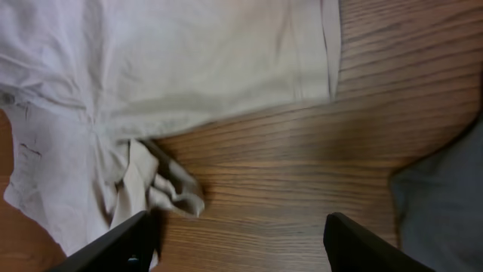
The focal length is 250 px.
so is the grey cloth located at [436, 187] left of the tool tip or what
No.
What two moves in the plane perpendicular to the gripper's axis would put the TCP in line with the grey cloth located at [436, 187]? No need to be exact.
Right: 17 centimetres and down: 6 centimetres.
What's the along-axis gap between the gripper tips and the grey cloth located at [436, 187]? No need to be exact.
Roughly 10 centimetres.
